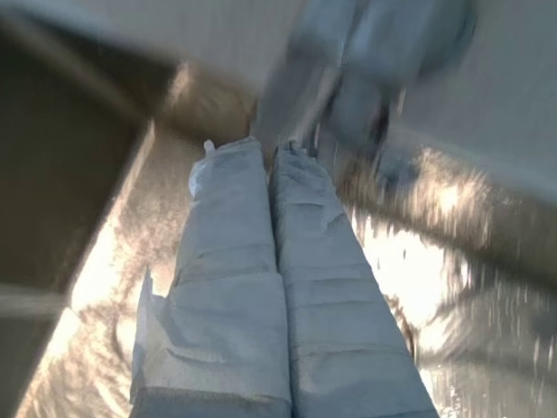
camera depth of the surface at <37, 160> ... 17.2in.
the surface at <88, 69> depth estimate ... 17.2in.
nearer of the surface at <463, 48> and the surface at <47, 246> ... The surface at <463, 48>.
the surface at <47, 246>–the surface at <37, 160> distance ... 3.4in.
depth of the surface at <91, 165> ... 19.5in.
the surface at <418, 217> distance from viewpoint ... 18.4in.
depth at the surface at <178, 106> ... 17.5in.
